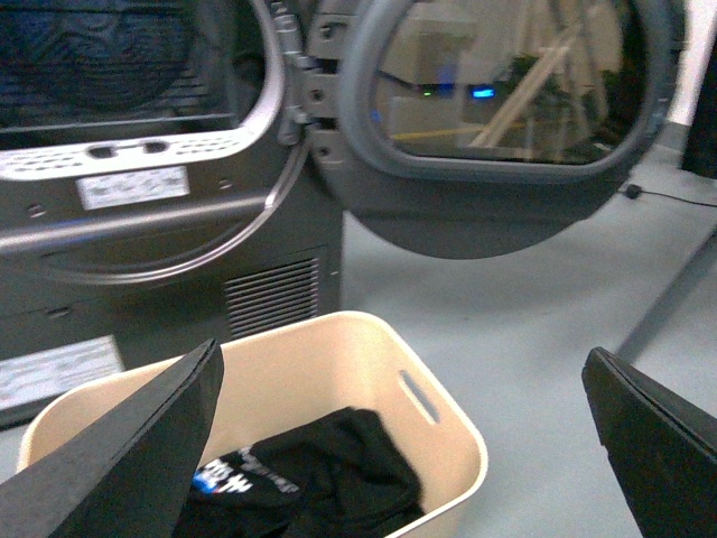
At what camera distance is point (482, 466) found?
35.5cm

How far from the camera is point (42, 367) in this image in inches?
24.22

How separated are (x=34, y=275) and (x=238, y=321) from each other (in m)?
0.281

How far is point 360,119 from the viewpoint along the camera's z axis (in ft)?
1.801

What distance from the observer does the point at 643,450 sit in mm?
82

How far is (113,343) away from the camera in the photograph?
645 mm

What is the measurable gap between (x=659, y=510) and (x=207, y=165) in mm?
609

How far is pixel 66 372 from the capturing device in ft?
2.082

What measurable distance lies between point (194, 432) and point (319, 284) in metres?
0.670

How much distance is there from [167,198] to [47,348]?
26.4 cm

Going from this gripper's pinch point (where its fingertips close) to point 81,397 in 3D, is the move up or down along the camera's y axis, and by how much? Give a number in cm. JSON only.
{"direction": "down", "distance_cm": 10.0}

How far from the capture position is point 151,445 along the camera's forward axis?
73 mm

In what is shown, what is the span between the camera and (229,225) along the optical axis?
646 millimetres

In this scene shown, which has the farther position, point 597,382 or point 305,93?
point 305,93

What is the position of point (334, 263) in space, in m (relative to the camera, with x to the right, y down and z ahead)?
(-0.039, -0.019, 0.752)

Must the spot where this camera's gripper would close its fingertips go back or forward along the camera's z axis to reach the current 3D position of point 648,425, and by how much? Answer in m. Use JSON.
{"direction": "back", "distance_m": 0.021}

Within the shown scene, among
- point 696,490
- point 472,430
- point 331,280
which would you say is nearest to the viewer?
point 696,490

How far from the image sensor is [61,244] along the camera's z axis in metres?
0.553

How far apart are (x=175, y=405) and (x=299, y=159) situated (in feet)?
1.943

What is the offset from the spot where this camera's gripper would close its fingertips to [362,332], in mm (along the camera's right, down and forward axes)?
(-5, 50, 441)

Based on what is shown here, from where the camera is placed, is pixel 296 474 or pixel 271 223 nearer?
pixel 296 474

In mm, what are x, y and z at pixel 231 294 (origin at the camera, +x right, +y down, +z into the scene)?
(-197, 29, 697)

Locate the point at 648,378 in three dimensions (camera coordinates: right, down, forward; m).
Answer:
(0.057, 0.020, 0.087)

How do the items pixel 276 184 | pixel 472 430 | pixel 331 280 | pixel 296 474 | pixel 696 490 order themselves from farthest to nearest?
pixel 331 280 > pixel 276 184 > pixel 296 474 > pixel 472 430 > pixel 696 490

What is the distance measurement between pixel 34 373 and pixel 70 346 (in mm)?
60

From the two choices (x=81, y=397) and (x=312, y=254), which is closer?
(x=81, y=397)

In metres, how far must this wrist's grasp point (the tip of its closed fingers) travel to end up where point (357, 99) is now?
0.494
